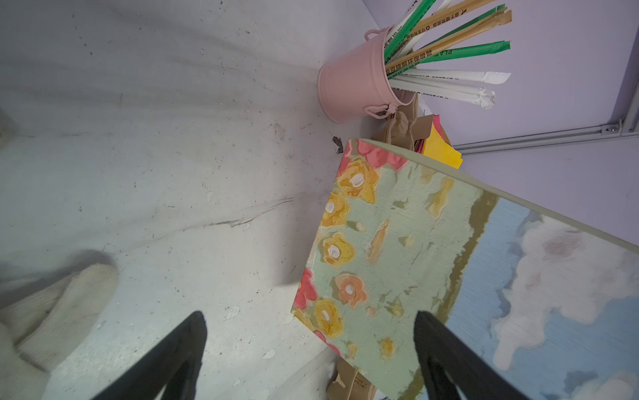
Where is the pink cup located at 356,92 left-right relative to the gripper fingers, and how far (mm)? Number only. Count left as positive.
-62
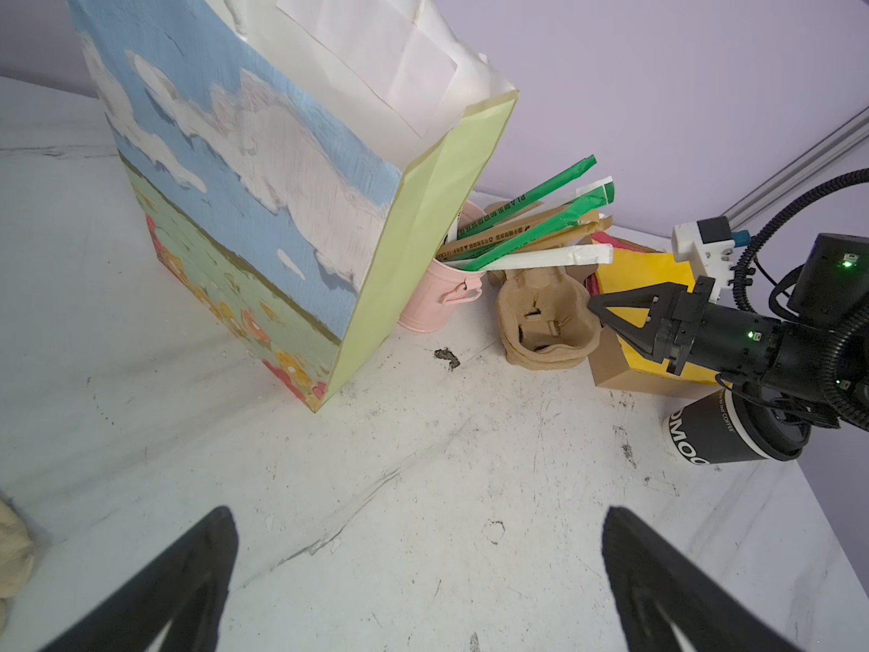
Where is the pink cup located at 450,286 left-right relative to the gripper fingers, and how far (mm)? Number only. Use signs: + is left.
-29
